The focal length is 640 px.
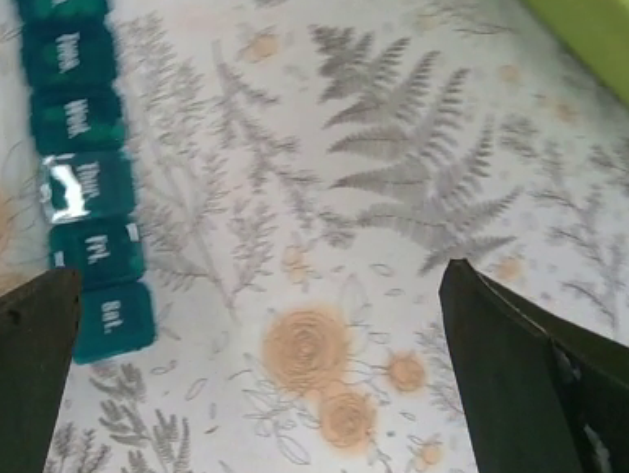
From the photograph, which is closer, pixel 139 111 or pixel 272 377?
pixel 139 111

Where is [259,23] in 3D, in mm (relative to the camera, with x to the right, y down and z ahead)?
(-27, -106, 313)

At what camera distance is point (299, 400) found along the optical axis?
32.2 cm

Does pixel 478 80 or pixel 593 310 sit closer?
pixel 478 80

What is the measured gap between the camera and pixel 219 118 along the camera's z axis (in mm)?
307

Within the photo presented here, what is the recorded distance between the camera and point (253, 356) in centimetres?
31.4

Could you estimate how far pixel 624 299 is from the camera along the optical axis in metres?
0.38

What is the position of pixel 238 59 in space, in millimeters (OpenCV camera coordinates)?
(-37, -87, 310)

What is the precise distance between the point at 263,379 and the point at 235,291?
0.149 feet

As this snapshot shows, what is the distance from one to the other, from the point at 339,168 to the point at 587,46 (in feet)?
0.49

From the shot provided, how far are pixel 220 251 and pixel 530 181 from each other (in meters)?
0.18

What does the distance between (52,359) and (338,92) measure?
0.761 ft

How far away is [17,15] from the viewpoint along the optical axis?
0.26 meters

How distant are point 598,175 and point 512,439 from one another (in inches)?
11.95

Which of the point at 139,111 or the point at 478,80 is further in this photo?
the point at 478,80

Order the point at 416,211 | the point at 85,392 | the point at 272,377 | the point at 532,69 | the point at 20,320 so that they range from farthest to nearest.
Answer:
the point at 532,69 > the point at 416,211 > the point at 272,377 > the point at 85,392 > the point at 20,320

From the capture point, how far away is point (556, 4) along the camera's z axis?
0.33 m

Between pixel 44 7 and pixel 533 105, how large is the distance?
10.25 inches

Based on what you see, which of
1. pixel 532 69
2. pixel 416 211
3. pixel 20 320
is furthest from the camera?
pixel 532 69

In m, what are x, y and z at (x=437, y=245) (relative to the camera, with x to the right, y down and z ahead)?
(0.065, 0.004, 0.346)

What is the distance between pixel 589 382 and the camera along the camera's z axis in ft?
0.29

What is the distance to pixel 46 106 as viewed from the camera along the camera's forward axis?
260mm

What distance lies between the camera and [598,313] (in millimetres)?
379
